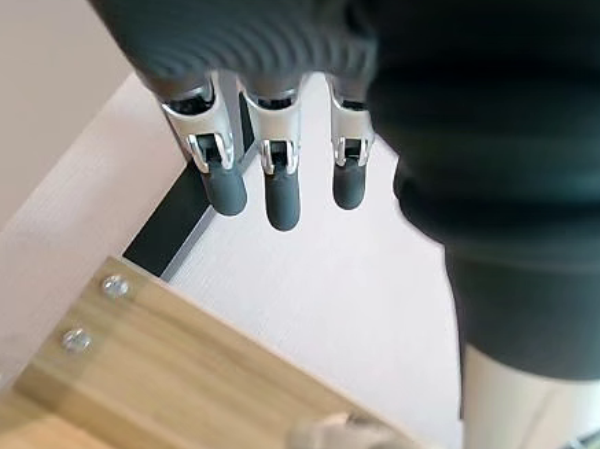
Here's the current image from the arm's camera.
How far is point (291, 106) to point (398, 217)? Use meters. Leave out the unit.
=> 0.153
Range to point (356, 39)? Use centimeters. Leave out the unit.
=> 6.9
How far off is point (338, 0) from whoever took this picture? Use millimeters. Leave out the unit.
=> 61
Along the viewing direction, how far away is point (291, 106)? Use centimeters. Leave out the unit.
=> 12.0
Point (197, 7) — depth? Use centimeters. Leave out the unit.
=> 7.0
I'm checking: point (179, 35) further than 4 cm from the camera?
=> Yes
